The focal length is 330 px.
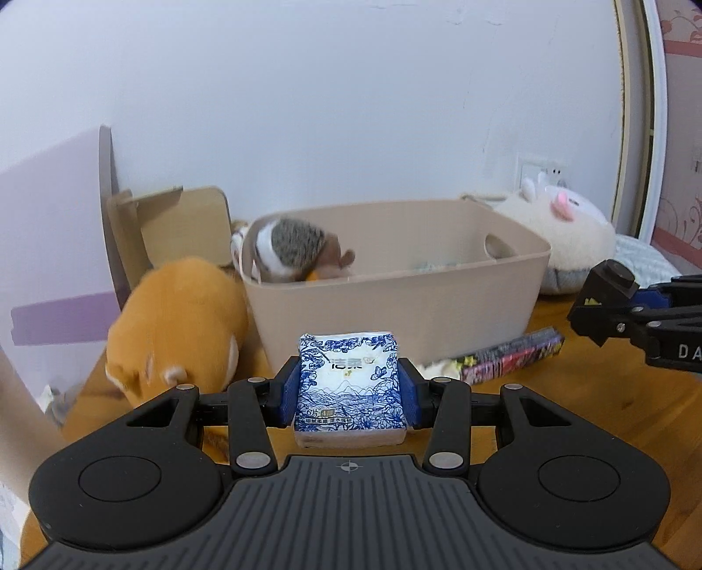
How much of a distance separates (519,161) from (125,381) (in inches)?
30.52

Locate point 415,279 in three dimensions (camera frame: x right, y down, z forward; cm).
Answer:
(4.9, -0.8, 24.6)

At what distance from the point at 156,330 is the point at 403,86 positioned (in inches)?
22.05

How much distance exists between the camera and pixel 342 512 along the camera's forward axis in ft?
0.16

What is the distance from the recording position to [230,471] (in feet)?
0.20

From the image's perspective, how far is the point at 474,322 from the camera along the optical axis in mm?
289

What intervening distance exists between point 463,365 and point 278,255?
0.21 meters

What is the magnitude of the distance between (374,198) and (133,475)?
23.83 inches

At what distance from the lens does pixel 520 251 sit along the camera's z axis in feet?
1.15

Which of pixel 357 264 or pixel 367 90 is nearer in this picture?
pixel 357 264

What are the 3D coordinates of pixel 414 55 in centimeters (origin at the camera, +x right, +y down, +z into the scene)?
(11.9, -43.9, 48.9)

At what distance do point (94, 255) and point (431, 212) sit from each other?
0.57 meters

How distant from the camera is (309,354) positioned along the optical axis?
0.15 metres

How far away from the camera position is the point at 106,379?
300 millimetres

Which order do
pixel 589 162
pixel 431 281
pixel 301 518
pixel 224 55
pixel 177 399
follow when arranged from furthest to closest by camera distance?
pixel 589 162 → pixel 224 55 → pixel 431 281 → pixel 177 399 → pixel 301 518

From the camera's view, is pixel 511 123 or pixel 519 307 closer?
pixel 519 307

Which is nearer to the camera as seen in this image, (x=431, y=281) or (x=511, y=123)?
(x=431, y=281)

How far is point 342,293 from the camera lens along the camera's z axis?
239 millimetres

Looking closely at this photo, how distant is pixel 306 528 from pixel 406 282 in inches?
8.35

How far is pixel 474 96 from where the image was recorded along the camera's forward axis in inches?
21.37

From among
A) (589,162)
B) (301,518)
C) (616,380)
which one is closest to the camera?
(301,518)

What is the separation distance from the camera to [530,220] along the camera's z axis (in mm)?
396

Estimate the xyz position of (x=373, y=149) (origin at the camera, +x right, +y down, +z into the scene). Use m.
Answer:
(0.041, -0.258, 0.565)
